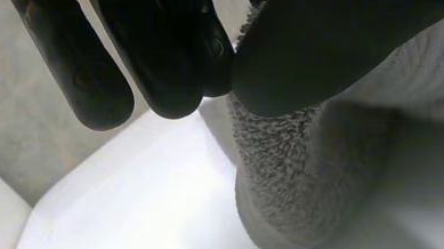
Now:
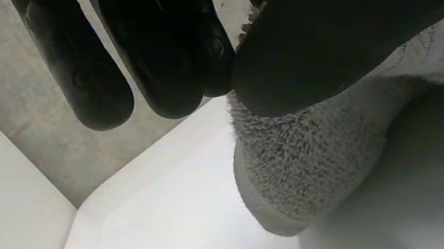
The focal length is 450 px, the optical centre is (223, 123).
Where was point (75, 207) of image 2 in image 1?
[30, 206]
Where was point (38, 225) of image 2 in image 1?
out of view
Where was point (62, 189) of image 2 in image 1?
[16, 187]
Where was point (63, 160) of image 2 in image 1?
[17, 157]
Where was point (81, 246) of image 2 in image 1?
[33, 246]
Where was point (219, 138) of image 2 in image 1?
[176, 131]
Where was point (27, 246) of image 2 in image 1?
out of view
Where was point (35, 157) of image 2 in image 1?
out of view
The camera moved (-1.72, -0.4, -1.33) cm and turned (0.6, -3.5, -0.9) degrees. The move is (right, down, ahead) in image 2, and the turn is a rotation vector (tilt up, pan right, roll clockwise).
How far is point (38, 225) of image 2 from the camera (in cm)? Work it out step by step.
Same point in image 1: out of view, so can't triangulate
Depth by eye ≈ 54.1 cm
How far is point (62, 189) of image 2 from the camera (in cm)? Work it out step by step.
Same point in image 1: (16, 187)
Lens distortion: small
Corrected for the turn = (16, 187) rotated by (-0.6, 3.5, 0.9) degrees = (47, 187)
Shift in x = 47 − 62 = -15 px
Pixels from centre = 47 − 223 = -176 px
Depth = (focal length × move right − pixels from centre × move ahead) ÷ shift = (450 × (-1.72) − (-176) × (-1.33)) ÷ (-15) = (-774 − 234.08) ÷ (-15) = -1008.08 ÷ (-15) = 67.2 cm
